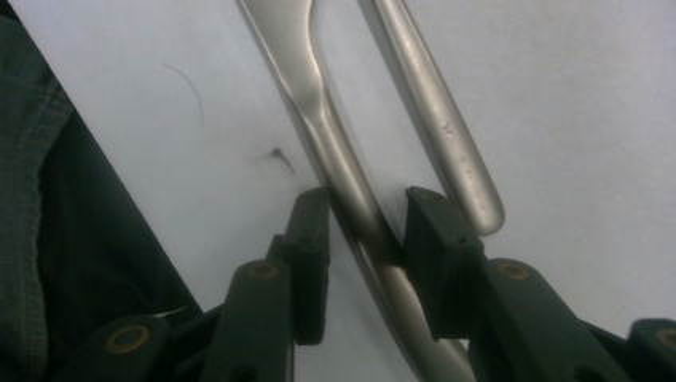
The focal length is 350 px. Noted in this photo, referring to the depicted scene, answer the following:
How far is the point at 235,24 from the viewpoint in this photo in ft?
0.331

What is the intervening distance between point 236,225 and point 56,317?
127 mm

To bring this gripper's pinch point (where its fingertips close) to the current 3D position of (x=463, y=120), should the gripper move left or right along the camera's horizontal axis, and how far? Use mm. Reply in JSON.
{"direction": "right", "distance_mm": 30}

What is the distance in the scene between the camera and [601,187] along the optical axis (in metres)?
0.114

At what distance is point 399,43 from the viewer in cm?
10.4

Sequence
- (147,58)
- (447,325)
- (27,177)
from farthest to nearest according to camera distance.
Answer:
(27,177)
(147,58)
(447,325)

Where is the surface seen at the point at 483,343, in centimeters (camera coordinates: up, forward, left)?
(-2.9, 6.5, -2.8)

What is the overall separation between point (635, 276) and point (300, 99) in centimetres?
12.8

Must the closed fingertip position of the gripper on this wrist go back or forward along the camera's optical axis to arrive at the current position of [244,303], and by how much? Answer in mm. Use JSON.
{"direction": "back", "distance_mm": 54}

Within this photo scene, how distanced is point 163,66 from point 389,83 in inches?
2.66

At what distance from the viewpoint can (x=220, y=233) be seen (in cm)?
11.0

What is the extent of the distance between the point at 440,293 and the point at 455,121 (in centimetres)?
5.8

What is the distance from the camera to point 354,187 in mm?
109

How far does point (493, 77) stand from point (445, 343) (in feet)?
0.266

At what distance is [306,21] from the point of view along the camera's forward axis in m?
0.102

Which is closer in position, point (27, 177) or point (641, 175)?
point (641, 175)

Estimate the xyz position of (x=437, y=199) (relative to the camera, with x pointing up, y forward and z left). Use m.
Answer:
(-0.002, 0.087, -0.025)

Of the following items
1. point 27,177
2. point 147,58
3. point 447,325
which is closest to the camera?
point 447,325

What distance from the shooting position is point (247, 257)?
112 mm

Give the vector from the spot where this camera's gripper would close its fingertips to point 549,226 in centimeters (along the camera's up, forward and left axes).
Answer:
(-0.5, 0.3, -6.2)

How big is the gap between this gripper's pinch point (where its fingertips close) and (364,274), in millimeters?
21

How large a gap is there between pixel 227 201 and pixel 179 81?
0.038 meters

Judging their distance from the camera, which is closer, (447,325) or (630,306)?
(447,325)

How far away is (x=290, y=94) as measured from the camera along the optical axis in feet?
0.343

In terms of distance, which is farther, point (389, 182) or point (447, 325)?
point (389, 182)

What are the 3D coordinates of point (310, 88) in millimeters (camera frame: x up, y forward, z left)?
(31, 104, 8)

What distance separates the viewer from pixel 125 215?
0.156 m
